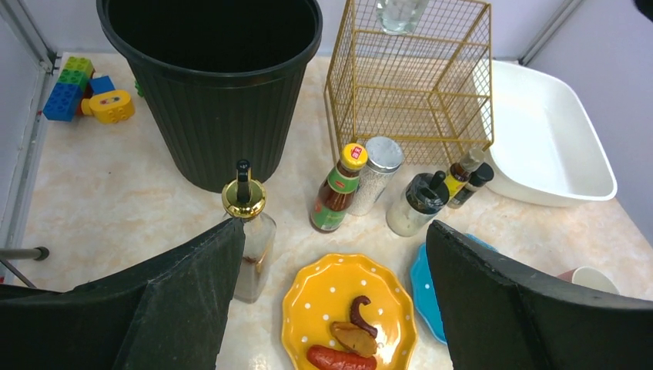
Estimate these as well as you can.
Does the blue plate seen at (425, 301) lie within 10 in of the gripper's fingertips in a direct line? Answer yes or no.
no
Is the gripper situated to the left of the silver-lidded jar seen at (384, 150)? Answer yes or no.
yes
Would the fingertips overshoot the level of the yellow plate seen at (346, 277) were the gripper moved 10 in forward along its axis? Answer yes or no.
yes
In image terms, is the needed movement of the yellow plate seen at (346, 277) to the left or to the right to align it with the gripper?
left
Relative to the yellow plate seen at (346, 277), how far left/right, up/down and forward/back is the sauce bottle seen at (334, 200), using the camera's directions?
0.7 in to the left, then 4.7 in up, then 2.0 in back
Toward the blue plate seen at (425, 301) in the image: is the silver-lidded jar moved up or down?
down
